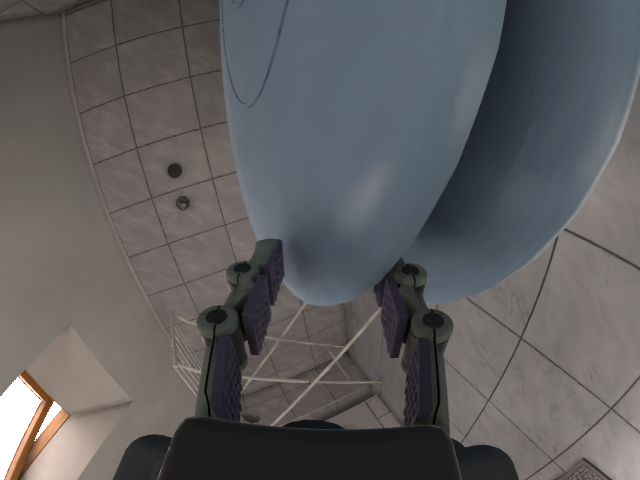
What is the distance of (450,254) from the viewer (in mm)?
144

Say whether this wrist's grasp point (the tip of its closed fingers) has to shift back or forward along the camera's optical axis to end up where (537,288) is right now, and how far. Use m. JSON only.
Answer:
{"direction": "forward", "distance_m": 0.361}

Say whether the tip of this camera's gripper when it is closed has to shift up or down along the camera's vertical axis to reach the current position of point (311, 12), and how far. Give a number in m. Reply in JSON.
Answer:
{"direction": "up", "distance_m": 0.093}

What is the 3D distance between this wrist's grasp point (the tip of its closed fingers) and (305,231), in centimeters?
2.4

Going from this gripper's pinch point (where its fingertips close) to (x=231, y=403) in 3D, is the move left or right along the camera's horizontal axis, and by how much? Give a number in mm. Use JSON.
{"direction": "left", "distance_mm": 28}

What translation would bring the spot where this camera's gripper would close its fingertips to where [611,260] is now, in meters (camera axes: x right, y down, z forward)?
(0.496, 0.018, 0.188)

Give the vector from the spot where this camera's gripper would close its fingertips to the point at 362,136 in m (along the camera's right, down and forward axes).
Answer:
(0.008, -0.045, -0.063)

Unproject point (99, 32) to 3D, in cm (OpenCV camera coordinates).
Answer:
(-78.3, -73.7, 64.9)

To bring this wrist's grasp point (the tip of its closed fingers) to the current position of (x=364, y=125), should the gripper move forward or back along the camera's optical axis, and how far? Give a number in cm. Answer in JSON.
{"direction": "back", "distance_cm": 6.6}

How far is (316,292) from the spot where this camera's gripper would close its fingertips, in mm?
13

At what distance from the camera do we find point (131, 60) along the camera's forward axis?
758mm

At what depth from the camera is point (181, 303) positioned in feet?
4.021

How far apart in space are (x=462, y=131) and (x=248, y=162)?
172 millimetres

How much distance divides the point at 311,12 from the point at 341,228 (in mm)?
76

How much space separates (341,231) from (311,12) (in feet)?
0.252

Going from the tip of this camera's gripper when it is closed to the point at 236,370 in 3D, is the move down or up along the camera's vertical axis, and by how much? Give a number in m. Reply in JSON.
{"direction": "down", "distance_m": 0.025}

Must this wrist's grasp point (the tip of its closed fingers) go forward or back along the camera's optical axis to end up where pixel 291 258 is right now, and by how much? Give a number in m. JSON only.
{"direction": "forward", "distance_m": 0.023}

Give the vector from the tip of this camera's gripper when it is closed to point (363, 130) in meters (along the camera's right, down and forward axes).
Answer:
(0.008, -0.047, -0.064)

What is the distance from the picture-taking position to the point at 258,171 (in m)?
0.182

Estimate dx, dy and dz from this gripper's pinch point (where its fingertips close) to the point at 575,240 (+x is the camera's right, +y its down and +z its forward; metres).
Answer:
(0.460, -0.016, 0.254)
